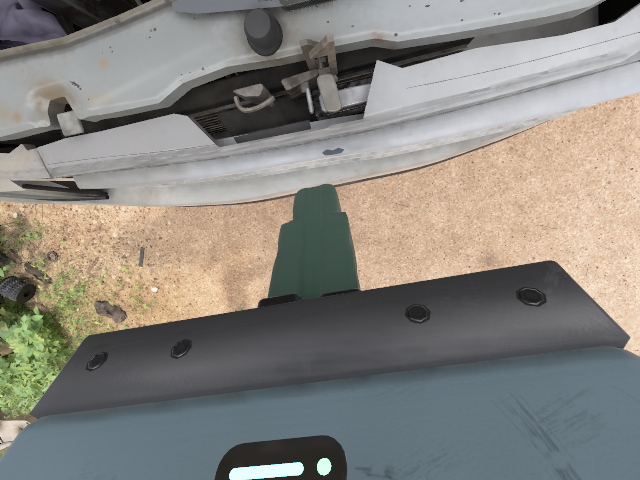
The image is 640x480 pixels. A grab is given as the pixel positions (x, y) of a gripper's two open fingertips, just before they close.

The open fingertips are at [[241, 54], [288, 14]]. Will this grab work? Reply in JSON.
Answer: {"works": true}

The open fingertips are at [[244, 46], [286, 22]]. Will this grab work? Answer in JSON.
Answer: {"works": true}

